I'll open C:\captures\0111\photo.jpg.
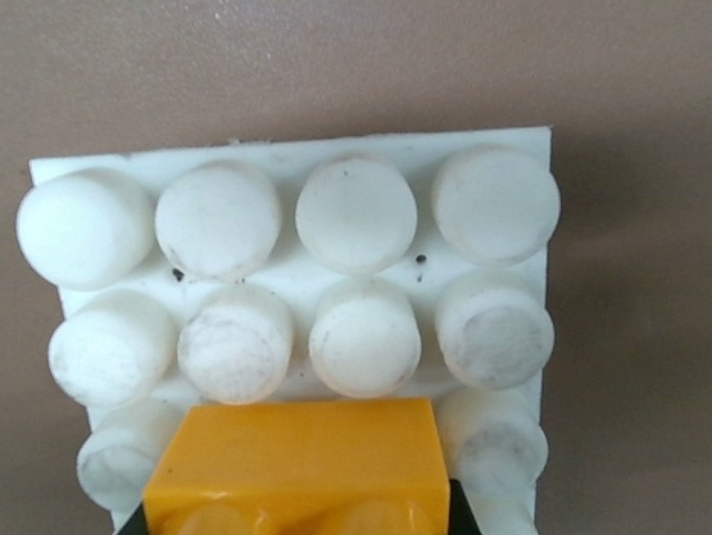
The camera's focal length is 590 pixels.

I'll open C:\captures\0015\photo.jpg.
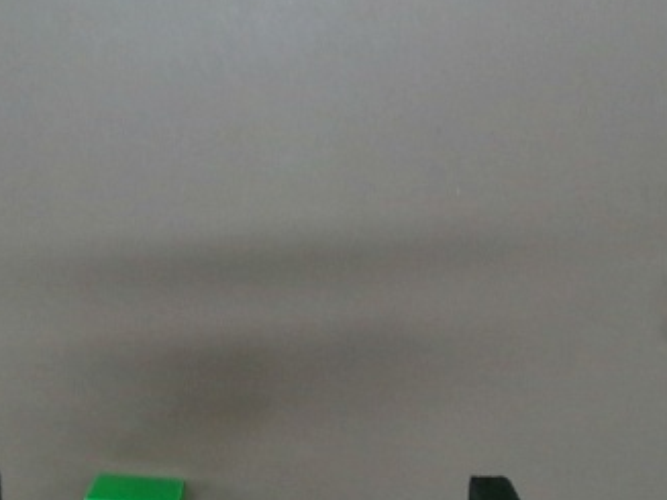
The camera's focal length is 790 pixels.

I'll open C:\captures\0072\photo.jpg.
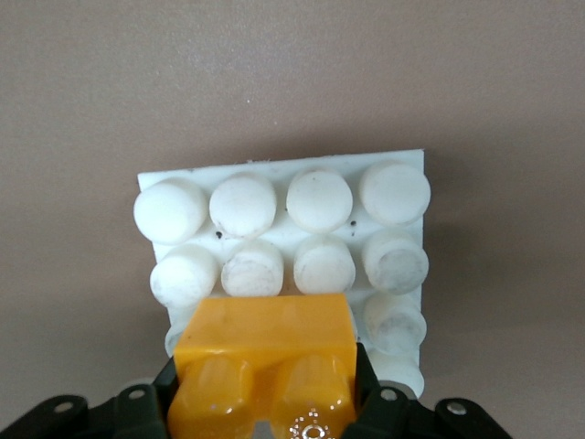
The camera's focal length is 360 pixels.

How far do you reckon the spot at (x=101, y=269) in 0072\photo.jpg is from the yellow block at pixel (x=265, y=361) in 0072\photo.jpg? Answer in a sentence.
The segment joining the spot at (x=101, y=269) in 0072\photo.jpg and the yellow block at pixel (x=265, y=361) in 0072\photo.jpg has a length of 0.111 metres.
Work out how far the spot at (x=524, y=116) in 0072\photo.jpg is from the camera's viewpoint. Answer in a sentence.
The spot at (x=524, y=116) in 0072\photo.jpg lies at roughly 0.158 metres from the camera.
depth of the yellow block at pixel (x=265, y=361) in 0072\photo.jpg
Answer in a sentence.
The distance from the camera to the yellow block at pixel (x=265, y=361) in 0072\photo.jpg comes out to 0.120 metres.
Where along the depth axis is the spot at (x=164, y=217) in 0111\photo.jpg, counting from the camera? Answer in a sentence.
Looking through the camera, the spot at (x=164, y=217) in 0111\photo.jpg is about 0.136 metres away.
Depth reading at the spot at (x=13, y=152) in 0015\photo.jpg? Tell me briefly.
The spot at (x=13, y=152) in 0015\photo.jpg sits 0.511 metres from the camera.
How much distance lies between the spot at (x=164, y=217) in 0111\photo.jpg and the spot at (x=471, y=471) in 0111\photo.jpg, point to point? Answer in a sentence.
The spot at (x=164, y=217) in 0111\photo.jpg and the spot at (x=471, y=471) in 0111\photo.jpg are 0.099 metres apart.
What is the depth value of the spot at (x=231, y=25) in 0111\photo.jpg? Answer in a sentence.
The estimated depth of the spot at (x=231, y=25) in 0111\photo.jpg from the camera is 0.143 metres.
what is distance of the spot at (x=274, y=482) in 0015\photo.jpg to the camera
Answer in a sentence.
The scene depth at the spot at (x=274, y=482) in 0015\photo.jpg is 0.578 metres.
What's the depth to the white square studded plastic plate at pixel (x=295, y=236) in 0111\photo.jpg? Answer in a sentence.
Seen from the camera, the white square studded plastic plate at pixel (x=295, y=236) in 0111\photo.jpg lies at a depth of 0.149 metres.
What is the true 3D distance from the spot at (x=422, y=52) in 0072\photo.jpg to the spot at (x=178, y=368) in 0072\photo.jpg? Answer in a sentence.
The distance of the spot at (x=422, y=52) in 0072\photo.jpg from the spot at (x=178, y=368) in 0072\photo.jpg is about 0.158 metres.
